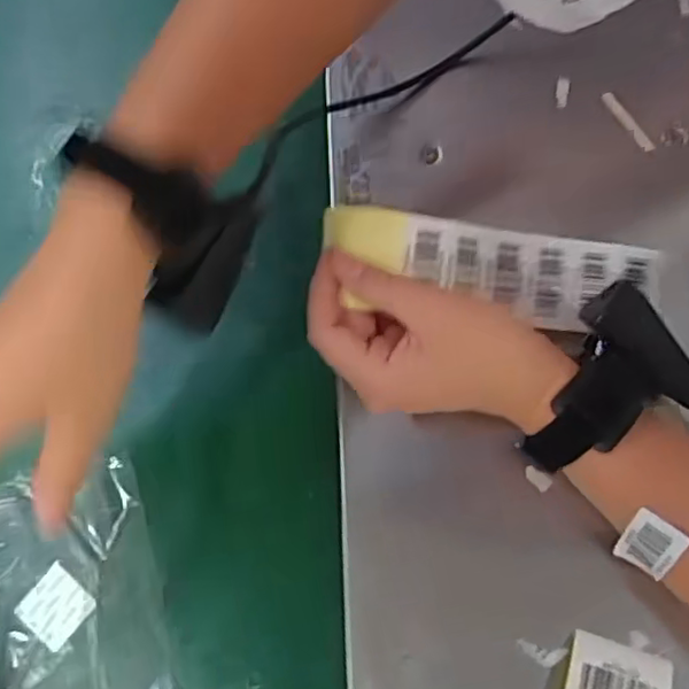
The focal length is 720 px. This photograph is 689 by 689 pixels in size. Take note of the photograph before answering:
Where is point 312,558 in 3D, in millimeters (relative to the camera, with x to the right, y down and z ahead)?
(-19, 128, 431)

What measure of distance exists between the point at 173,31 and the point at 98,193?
81 millimetres

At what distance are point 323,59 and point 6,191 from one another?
28.4 centimetres

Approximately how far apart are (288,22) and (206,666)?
1.127ft

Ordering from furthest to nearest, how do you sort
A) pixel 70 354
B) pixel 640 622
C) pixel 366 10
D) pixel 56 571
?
pixel 56 571
pixel 640 622
pixel 366 10
pixel 70 354

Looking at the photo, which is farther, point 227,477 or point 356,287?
point 227,477

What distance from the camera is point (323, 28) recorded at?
328 mm

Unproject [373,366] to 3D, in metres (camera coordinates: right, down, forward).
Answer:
(0.014, 0.011, 0.351)

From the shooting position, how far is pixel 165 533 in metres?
0.42

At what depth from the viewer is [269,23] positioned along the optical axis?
1.044ft

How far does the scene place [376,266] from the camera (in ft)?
1.19

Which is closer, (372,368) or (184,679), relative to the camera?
(372,368)

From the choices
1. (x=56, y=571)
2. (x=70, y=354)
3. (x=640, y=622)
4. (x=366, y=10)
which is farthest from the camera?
(x=56, y=571)

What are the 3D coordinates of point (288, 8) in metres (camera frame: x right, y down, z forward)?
(-0.024, -0.147, 0.318)

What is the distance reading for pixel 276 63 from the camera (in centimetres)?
33.0

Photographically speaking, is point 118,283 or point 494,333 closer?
point 118,283

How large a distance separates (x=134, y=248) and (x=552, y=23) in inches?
8.90

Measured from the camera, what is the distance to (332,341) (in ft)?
1.17

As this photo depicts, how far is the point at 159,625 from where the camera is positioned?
0.42 metres

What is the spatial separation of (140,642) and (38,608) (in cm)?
6.6

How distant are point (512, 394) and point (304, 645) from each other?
195 millimetres

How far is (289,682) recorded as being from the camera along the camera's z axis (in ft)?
1.36

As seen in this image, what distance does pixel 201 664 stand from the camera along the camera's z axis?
413mm
